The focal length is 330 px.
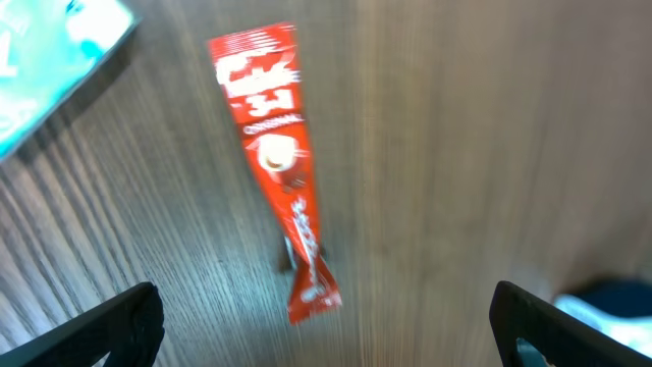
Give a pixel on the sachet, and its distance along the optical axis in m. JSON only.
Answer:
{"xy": [280, 153], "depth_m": 0.163}

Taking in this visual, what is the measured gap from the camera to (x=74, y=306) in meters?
0.158

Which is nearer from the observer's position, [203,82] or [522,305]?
[522,305]

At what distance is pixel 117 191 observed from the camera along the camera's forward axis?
14.4 cm

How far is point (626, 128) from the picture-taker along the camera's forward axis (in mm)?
277

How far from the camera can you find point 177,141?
0.145 metres

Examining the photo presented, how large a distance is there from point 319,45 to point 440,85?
0.251 ft

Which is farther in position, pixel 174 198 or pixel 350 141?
pixel 350 141

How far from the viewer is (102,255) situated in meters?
0.153

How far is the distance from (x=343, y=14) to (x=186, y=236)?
0.130 m

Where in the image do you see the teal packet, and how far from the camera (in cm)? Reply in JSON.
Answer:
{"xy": [51, 61], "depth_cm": 9.8}

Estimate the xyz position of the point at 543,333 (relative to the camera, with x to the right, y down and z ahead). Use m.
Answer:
(0.048, 0.033, 0.073)

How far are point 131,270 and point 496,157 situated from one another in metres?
0.233

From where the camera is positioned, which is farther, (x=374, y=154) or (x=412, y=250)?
(x=412, y=250)

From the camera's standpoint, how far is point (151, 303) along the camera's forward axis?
91mm

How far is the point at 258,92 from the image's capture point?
5.82 inches

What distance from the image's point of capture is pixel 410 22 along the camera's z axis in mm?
164

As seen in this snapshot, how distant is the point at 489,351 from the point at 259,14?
1.273 feet

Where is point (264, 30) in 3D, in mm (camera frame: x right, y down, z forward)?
(-27, -65, 140)
